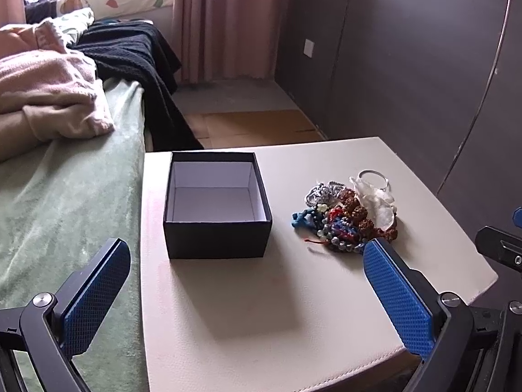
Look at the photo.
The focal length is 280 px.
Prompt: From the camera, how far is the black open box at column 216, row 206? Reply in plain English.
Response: That's 33.7 centimetres.

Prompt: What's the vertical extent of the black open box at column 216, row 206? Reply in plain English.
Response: It stands 5.8 centimetres high.

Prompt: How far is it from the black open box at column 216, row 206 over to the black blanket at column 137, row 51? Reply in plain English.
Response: Approximately 69.3 centimetres.

